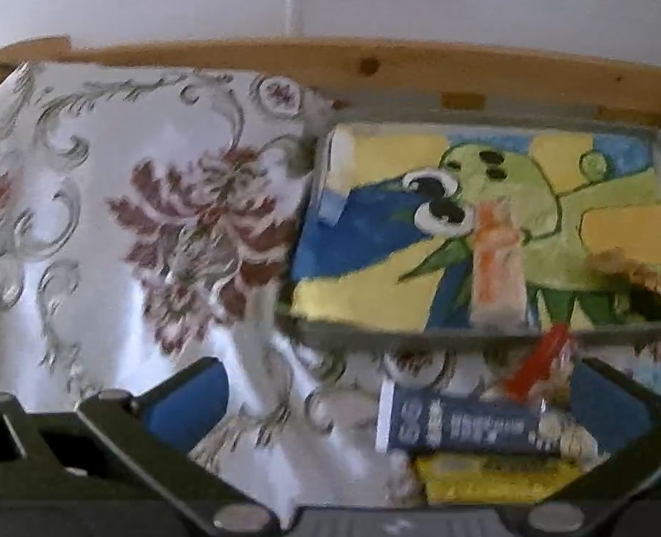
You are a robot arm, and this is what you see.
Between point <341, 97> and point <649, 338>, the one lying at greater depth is point <341, 97>.
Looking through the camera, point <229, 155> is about 45.4 centimetres away.
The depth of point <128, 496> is 6.7 centimetres.
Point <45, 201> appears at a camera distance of 36.5 centimetres.
